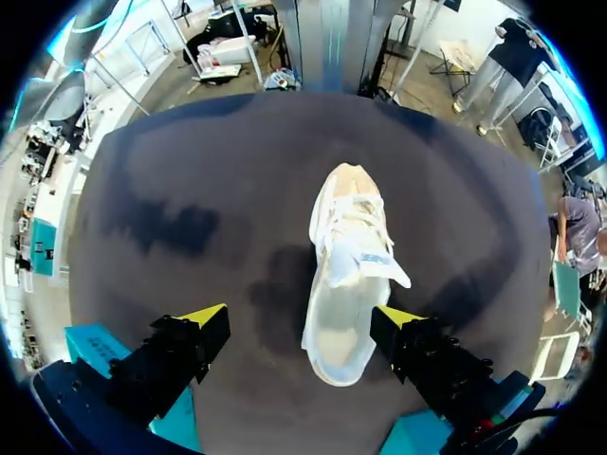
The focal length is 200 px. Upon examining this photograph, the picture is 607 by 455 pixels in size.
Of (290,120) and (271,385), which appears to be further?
(290,120)

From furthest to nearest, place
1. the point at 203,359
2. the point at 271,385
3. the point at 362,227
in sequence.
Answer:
1. the point at 271,385
2. the point at 362,227
3. the point at 203,359

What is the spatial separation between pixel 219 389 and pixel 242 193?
361 millimetres

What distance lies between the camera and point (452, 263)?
0.912ft

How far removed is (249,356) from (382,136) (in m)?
0.458

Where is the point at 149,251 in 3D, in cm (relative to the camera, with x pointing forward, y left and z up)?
(31.7, 30.6, -3.9)

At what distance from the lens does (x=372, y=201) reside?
217 millimetres

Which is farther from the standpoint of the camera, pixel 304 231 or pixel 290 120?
pixel 290 120

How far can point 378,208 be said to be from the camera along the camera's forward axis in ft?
0.715

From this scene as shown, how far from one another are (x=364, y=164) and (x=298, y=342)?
1.020 feet

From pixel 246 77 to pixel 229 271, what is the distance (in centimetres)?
186.4

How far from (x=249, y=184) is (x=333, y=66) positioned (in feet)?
1.770

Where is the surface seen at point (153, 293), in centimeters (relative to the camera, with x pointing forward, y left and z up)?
(30.1, 29.1, -12.0)

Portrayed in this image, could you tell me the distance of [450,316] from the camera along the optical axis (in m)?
0.260

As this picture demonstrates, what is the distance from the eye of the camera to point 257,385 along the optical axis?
0.260 metres

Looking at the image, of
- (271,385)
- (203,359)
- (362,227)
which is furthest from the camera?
(271,385)

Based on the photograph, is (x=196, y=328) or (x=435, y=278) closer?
(x=196, y=328)

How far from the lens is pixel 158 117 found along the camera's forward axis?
39.1 centimetres

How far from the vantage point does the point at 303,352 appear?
10.62 inches

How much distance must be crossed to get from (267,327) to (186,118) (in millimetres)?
495

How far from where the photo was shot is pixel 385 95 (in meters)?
0.831

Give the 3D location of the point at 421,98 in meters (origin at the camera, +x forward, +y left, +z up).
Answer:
(1.250, -1.066, 1.194)

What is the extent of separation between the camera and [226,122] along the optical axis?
0.357 meters
